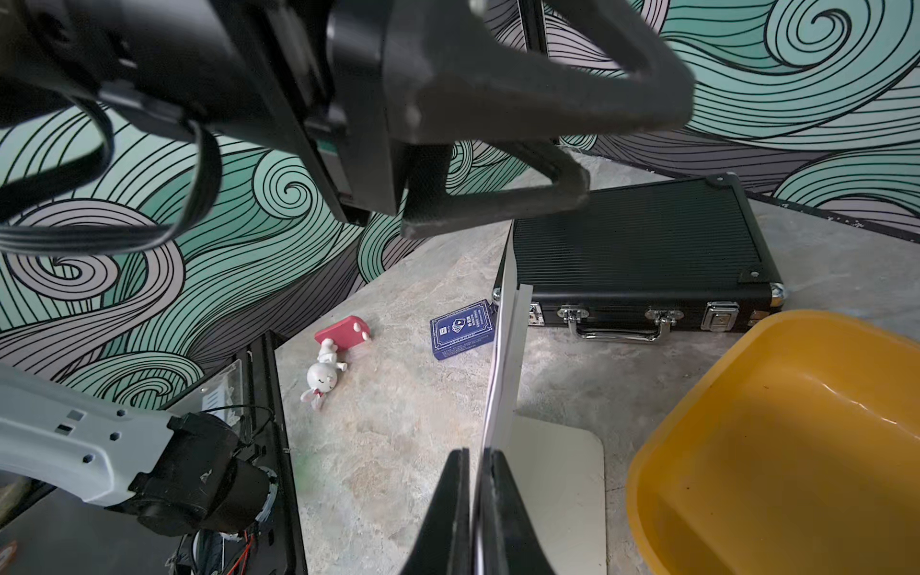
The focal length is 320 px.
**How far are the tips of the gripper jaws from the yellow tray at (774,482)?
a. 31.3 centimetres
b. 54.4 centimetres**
a.

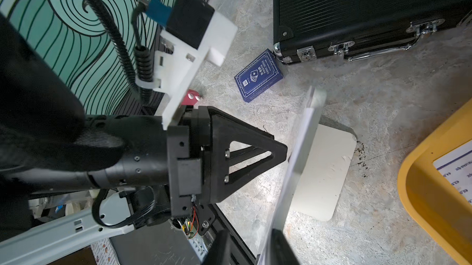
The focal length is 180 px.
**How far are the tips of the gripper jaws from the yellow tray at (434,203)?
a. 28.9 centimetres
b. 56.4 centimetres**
a.

